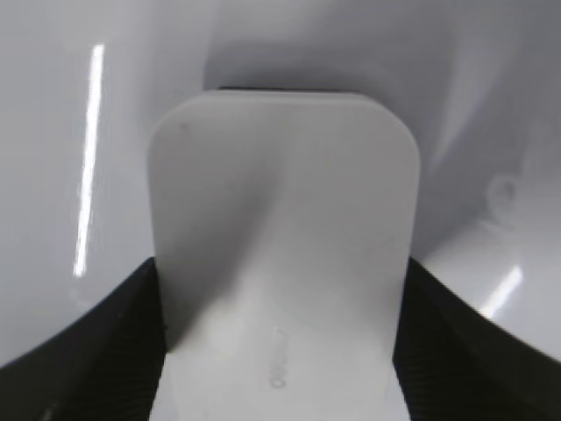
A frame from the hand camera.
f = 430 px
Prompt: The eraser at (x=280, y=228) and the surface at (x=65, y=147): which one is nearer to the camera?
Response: the eraser at (x=280, y=228)

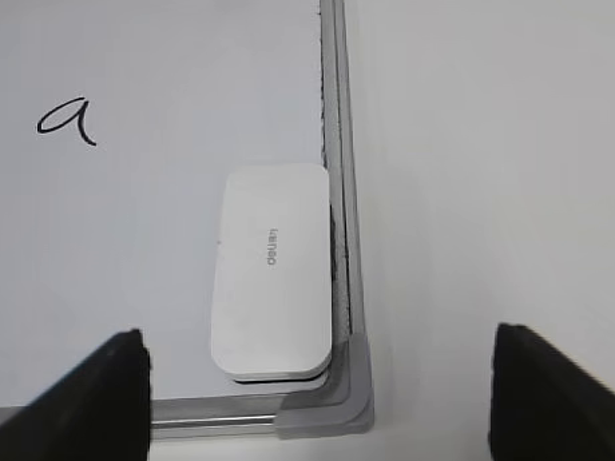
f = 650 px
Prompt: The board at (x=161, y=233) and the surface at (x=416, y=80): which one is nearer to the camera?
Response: the board at (x=161, y=233)

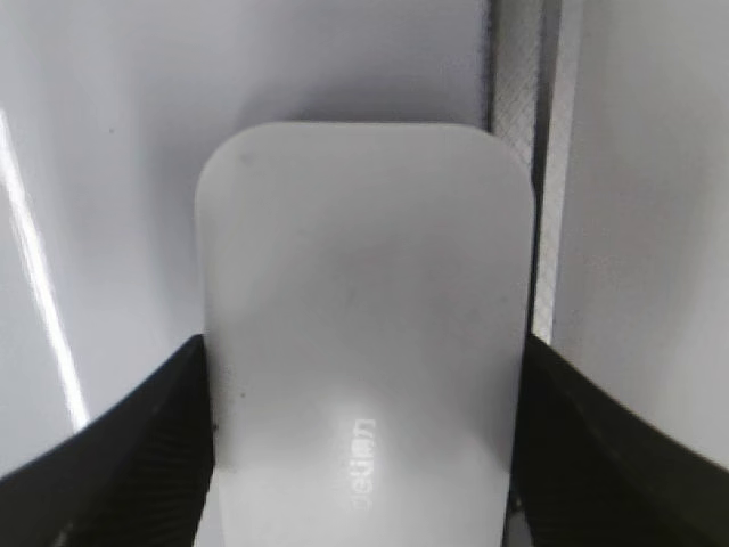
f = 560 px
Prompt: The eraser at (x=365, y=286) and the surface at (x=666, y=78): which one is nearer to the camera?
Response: the eraser at (x=365, y=286)

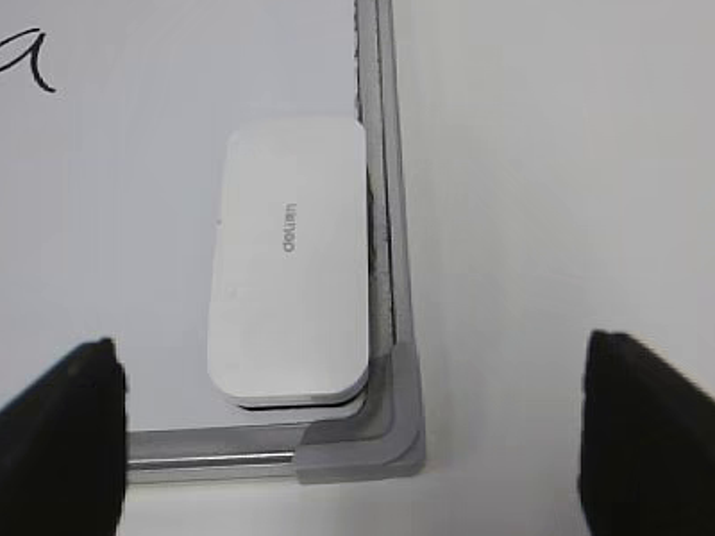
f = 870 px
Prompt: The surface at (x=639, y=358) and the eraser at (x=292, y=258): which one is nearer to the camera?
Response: the surface at (x=639, y=358)

